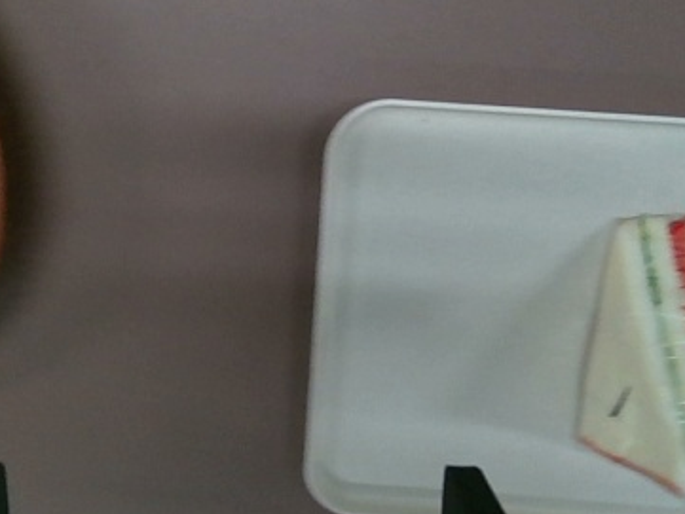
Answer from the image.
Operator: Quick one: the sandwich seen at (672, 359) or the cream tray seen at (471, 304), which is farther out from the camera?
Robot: The cream tray.
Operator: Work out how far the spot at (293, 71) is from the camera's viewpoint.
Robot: 397 mm.
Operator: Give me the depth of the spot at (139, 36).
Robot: 390 mm.
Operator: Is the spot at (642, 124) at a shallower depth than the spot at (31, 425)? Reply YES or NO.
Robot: YES.
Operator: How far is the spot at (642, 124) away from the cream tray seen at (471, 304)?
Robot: 135 mm.
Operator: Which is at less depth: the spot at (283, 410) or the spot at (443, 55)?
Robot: The spot at (443, 55).
